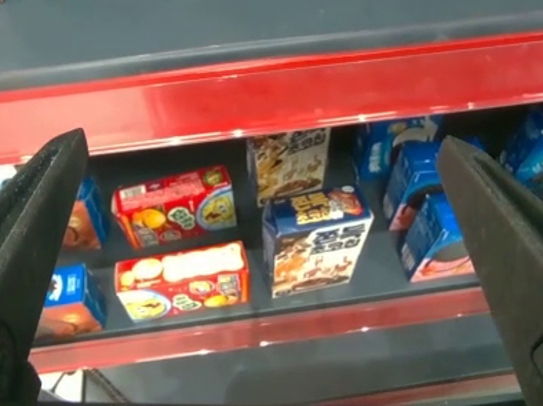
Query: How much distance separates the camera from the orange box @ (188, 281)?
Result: It's 52.7 centimetres away.
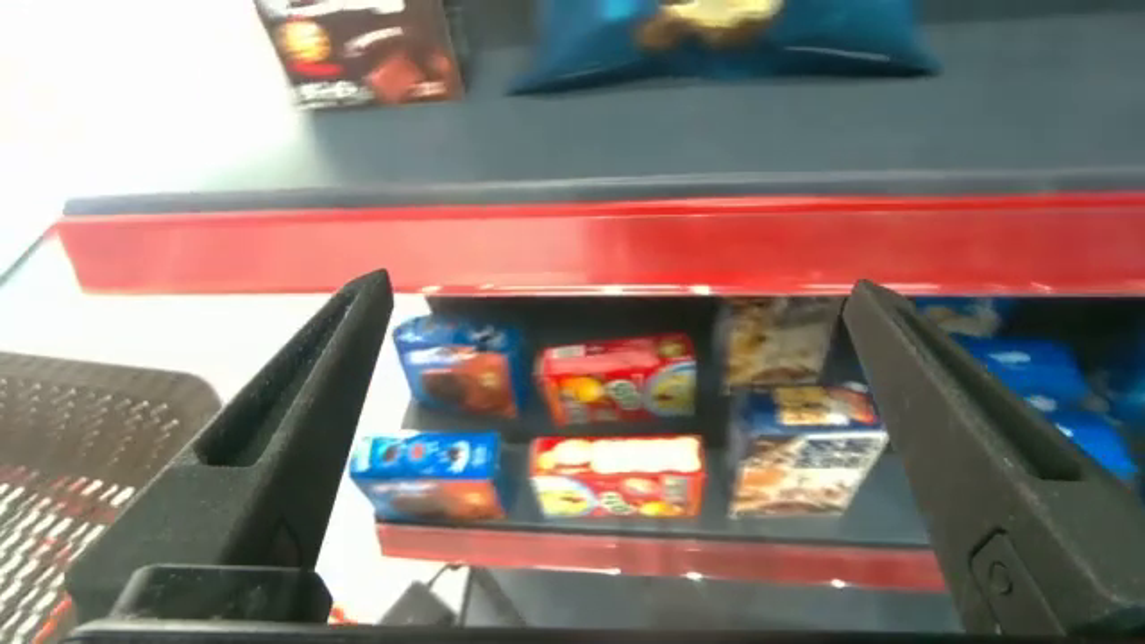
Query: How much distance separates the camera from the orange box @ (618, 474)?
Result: It's 52.6 centimetres away.
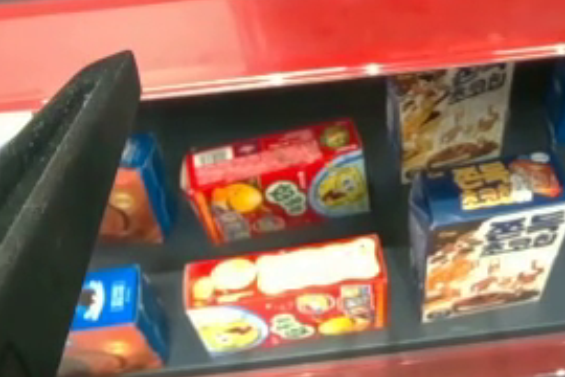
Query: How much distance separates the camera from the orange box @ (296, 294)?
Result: It's 52.6 centimetres away.
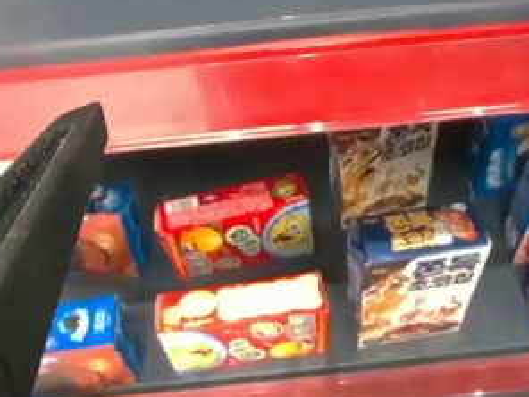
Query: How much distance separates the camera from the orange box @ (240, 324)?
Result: It's 52.9 centimetres away.
